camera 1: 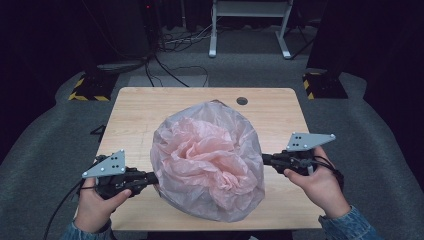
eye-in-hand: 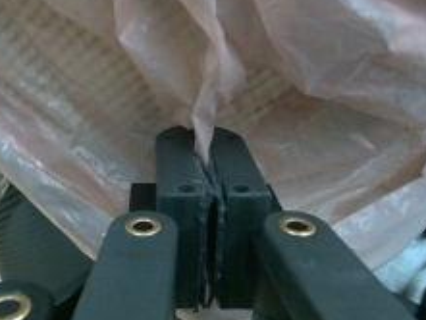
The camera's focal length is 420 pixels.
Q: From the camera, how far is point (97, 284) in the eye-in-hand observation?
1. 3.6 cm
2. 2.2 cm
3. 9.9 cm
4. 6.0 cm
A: 4
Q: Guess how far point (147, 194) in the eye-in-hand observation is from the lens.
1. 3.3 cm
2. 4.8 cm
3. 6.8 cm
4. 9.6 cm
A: 4
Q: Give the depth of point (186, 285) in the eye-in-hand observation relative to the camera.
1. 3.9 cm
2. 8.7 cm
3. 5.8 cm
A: 2
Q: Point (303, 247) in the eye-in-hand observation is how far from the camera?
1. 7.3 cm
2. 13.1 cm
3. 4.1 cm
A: 1
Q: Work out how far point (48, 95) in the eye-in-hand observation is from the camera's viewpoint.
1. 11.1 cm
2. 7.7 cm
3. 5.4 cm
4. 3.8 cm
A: 1
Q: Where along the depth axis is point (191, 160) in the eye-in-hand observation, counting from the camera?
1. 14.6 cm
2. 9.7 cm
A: 2
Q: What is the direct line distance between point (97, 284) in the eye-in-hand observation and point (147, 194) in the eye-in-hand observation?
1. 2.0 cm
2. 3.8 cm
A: 2
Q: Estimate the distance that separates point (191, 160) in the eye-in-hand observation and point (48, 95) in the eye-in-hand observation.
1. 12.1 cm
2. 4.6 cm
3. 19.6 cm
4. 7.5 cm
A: 2
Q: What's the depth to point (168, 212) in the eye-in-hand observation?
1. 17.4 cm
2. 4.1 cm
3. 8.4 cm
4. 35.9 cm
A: 3
